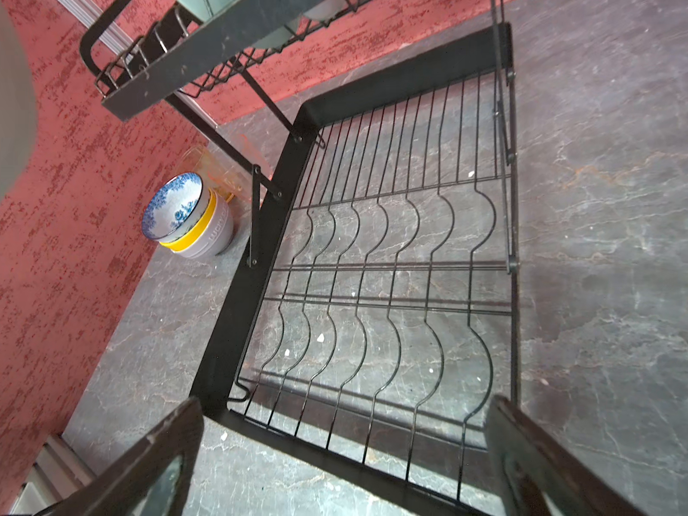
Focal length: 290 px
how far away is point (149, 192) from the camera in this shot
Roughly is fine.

About 27 inches.

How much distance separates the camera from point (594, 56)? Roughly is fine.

About 12 inches.

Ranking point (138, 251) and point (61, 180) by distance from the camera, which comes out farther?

Point (138, 251).

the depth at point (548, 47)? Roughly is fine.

About 13 inches.

